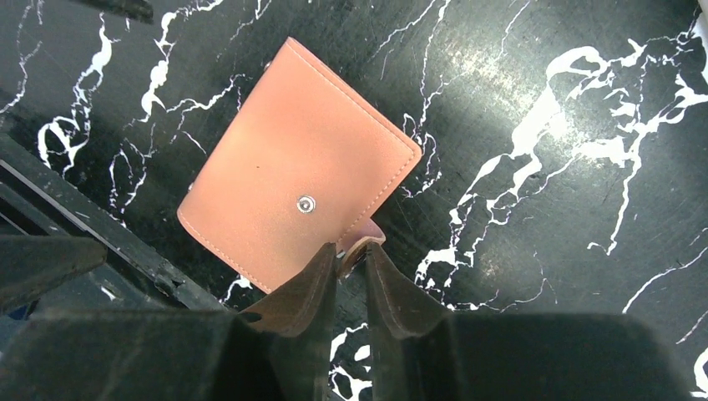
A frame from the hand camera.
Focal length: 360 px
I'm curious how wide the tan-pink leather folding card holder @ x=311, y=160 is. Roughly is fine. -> 9 centimetres
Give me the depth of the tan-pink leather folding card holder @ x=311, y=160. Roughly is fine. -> 16 centimetres
